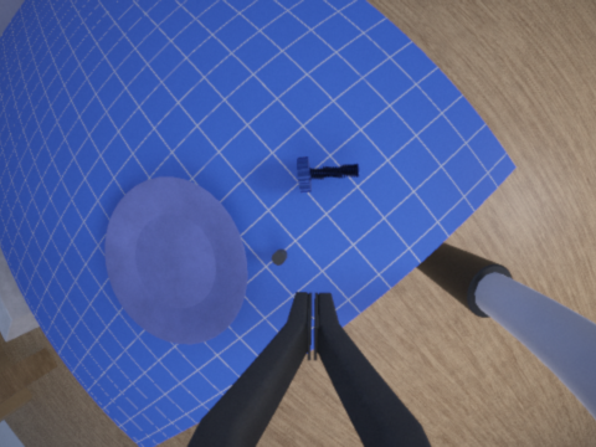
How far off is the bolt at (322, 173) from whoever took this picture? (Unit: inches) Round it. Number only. 15
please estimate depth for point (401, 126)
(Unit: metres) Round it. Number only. 0.38
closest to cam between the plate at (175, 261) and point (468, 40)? plate at (175, 261)
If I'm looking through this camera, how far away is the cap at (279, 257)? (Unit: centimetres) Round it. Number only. 39
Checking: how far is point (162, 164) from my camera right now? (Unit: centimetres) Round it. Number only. 43
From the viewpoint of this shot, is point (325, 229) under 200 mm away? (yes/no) No
